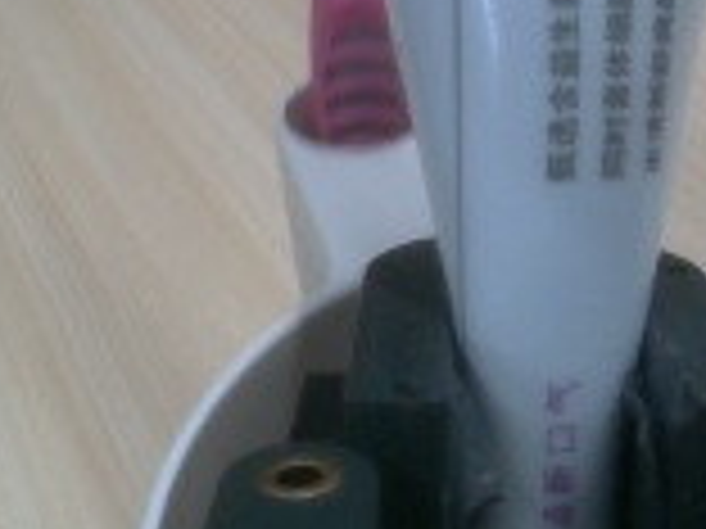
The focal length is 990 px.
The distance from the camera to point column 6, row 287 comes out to 10.2 inches.
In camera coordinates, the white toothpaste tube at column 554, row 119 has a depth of 3.0 inches.
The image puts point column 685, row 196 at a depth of 10.0 inches.
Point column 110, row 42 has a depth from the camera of 13.2 inches.
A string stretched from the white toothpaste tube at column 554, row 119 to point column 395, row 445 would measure 1.1 inches.
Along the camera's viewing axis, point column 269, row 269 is 10.0 inches out.
